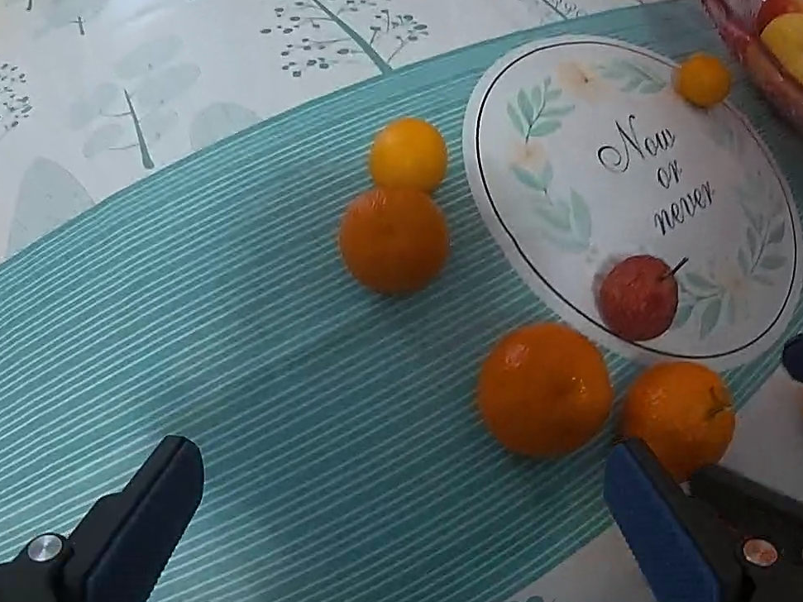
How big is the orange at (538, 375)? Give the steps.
True size ≈ 4.4 cm
Endpoints: (522, 327), (564, 454)
Size in the image = sqrt((564 - 522)^2 + (454 - 327)^2) = 134 px
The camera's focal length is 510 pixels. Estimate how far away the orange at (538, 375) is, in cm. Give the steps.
Depth = focal length * true size / size in the image = 510 * 4.4 / 134 = 16.7 cm
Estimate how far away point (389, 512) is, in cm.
16.9
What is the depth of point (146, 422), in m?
0.175
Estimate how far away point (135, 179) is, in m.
0.213
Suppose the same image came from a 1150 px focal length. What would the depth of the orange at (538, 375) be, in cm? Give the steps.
Depth = focal length * true size / size in the image = 1150 * 4.4 / 134 = 37.8 cm
